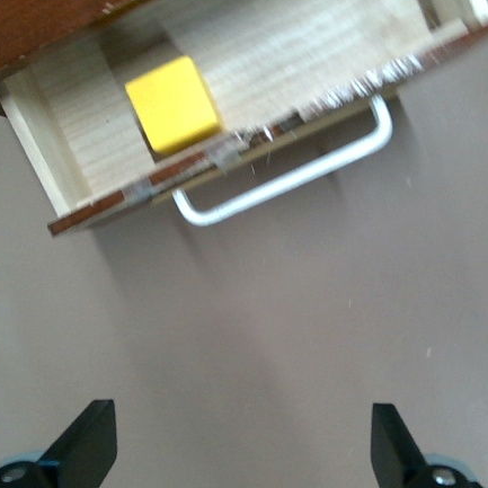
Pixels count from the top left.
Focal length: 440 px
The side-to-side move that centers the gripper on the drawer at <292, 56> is 25 millimetres to the right.
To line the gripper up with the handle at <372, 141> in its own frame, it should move 81 millimetres to the right and 123 millimetres up.
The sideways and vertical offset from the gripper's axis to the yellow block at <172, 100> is 58 millimetres to the left and 149 millimetres up.
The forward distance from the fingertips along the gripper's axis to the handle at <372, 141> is 163 millimetres.
